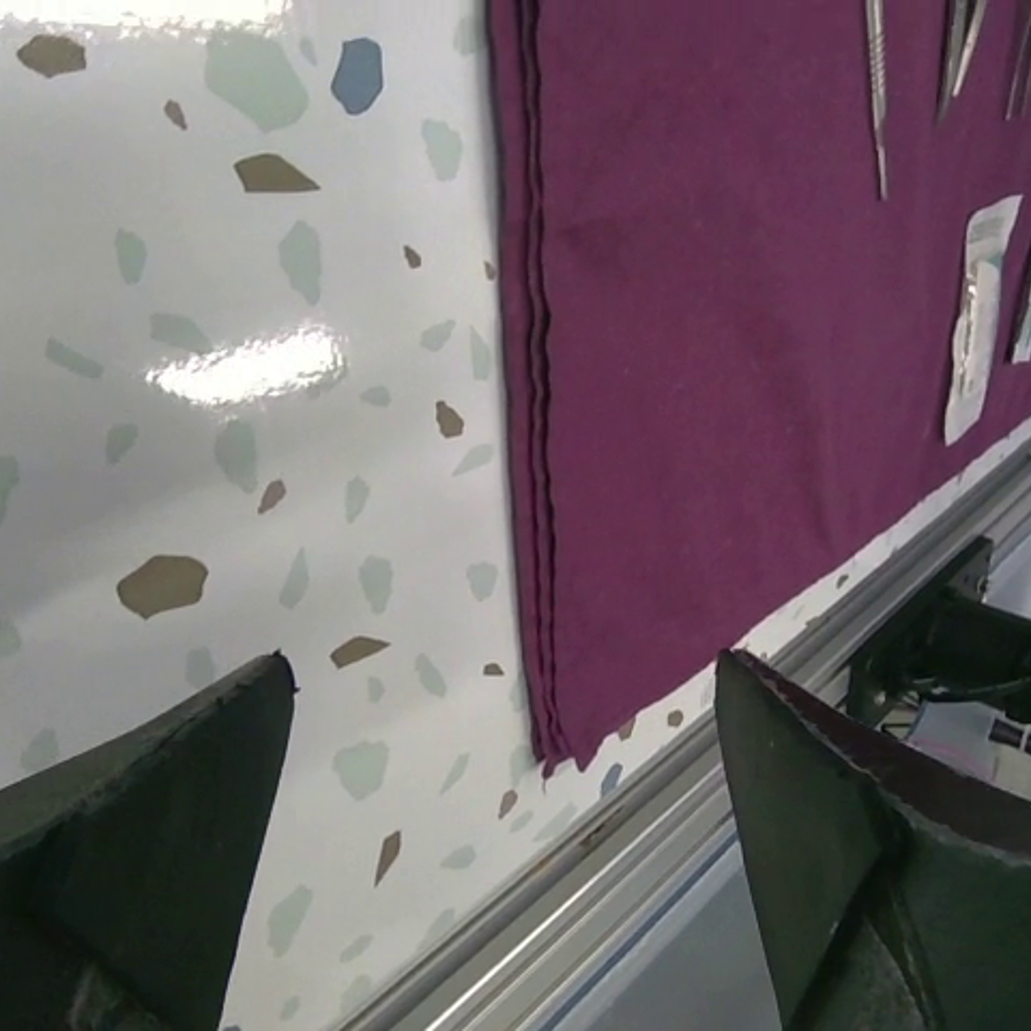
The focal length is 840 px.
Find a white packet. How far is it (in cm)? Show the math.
Position in the image: (993, 224)
Endpoints: (953, 442), (995, 205)
Span in the image = sqrt((995 - 953)^2 + (442 - 205)^2) = 241 px
Physical span ≈ 13.1 cm
Depth = focal length * physical span / span in the image = 840 * 13.1 / 241 = 45.7 cm
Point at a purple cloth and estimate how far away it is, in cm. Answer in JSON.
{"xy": [731, 323], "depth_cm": 29.6}
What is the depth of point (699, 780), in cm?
40.1
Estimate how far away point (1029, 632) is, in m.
0.517
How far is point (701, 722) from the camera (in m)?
0.387
